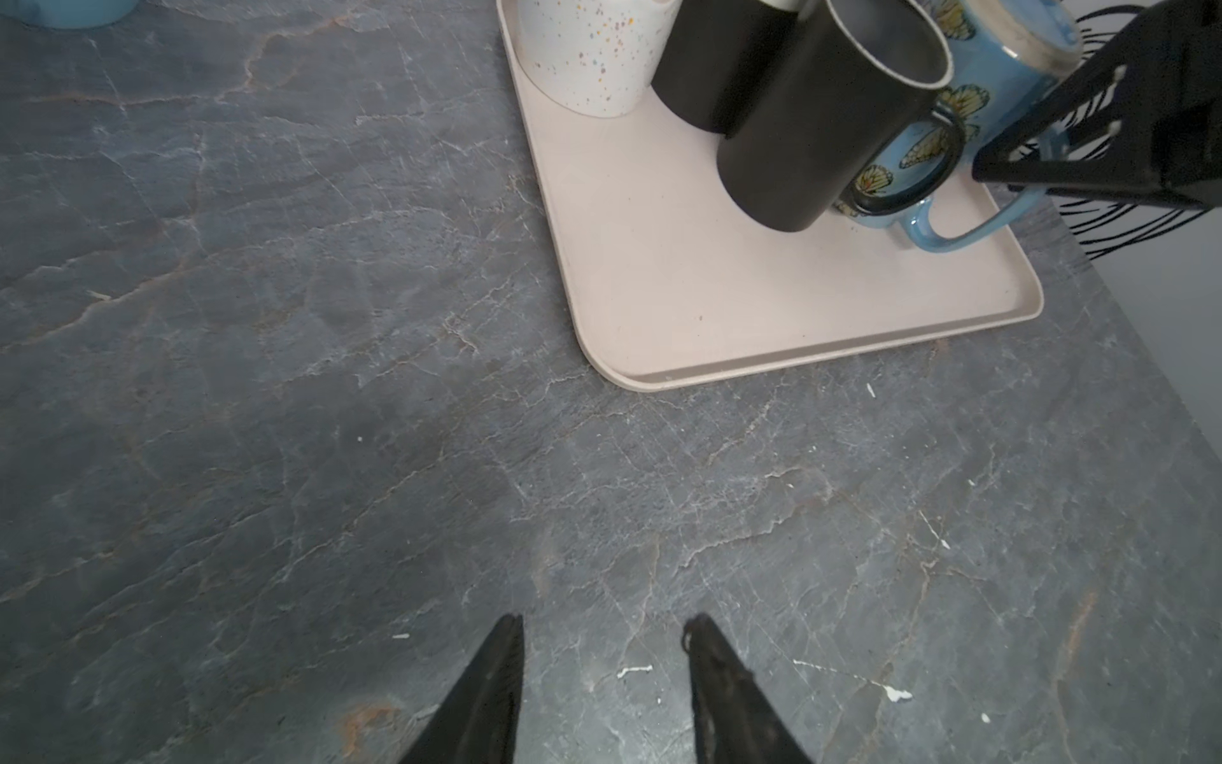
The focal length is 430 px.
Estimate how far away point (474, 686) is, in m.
0.071
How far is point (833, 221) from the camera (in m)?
0.302
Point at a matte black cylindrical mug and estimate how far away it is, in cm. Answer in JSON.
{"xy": [859, 75], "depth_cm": 19.6}
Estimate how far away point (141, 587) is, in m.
0.141
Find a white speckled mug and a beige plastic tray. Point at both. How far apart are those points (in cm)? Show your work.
White speckled mug: at (592, 46), depth ≈ 22.9 cm
Beige plastic tray: at (702, 298), depth ≈ 24.5 cm
Gap in the image plane ≈ 13.8 cm
Depth gap = 24.5 - 22.9 = 1.6 cm
Straight-line distance = √(gap in the image plane² + depth gap²) = √(13.8² + 1.6²) = 13.9 cm
